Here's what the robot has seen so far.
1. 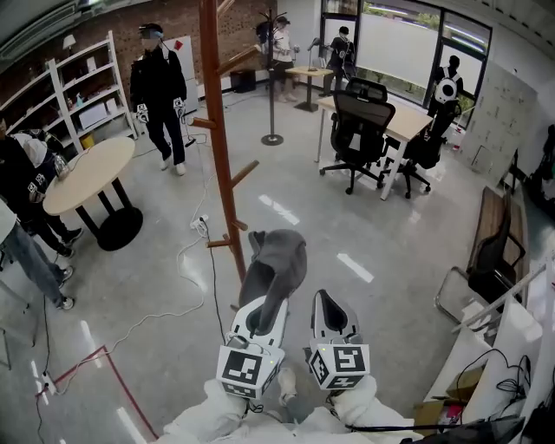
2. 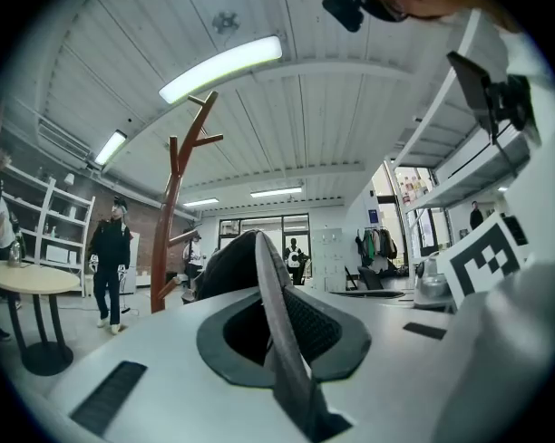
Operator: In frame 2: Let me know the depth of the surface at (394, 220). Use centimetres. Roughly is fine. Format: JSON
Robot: {"answer_cm": 366}
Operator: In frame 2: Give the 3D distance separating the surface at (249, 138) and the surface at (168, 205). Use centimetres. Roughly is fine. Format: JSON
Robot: {"answer_cm": 208}
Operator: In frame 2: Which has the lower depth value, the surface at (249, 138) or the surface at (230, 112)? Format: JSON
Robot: {"answer": "surface at (230, 112)"}
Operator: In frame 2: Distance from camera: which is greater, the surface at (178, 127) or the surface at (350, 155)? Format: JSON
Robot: {"answer": "surface at (350, 155)"}
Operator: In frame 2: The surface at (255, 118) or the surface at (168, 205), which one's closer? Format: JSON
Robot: {"answer": "surface at (168, 205)"}
